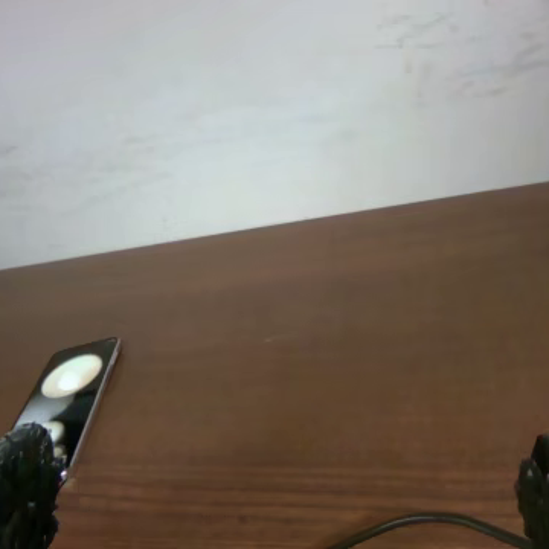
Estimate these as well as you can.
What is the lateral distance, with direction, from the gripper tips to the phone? left by 7.8 inches
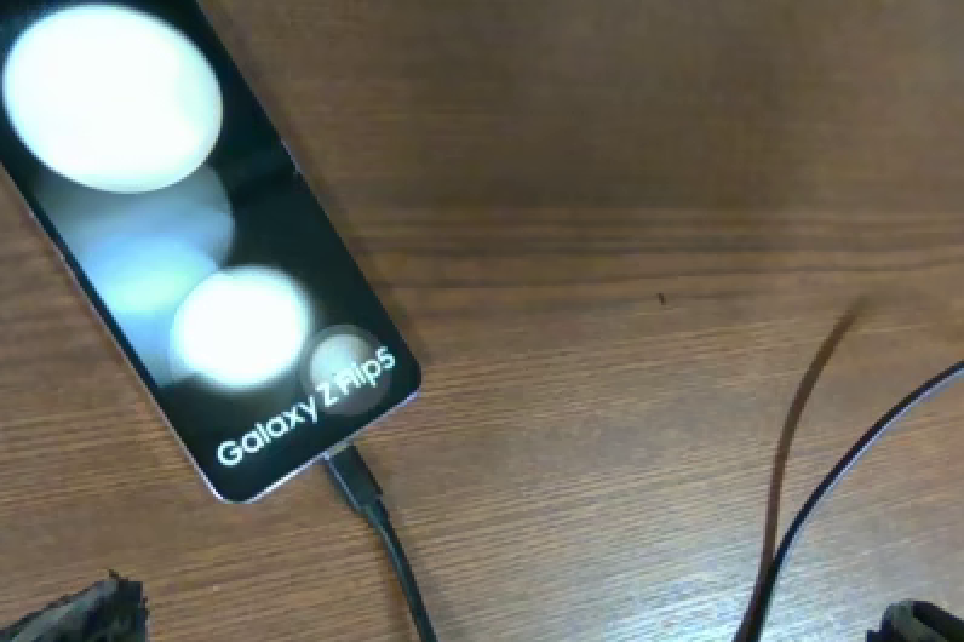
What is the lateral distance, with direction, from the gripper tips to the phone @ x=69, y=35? left by 5.0 inches
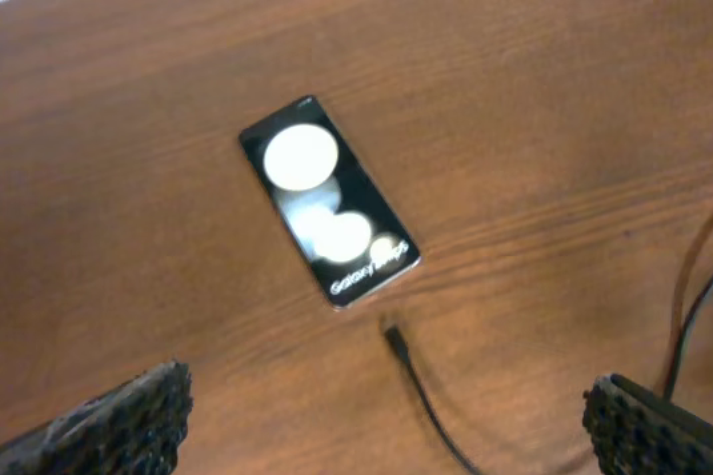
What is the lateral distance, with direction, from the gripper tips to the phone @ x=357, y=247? left by 1.1 inches
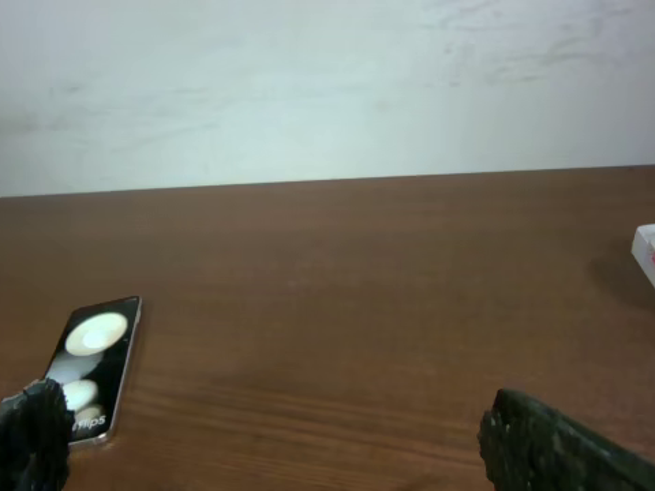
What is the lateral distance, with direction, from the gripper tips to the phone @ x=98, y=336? left by 6.5 inches
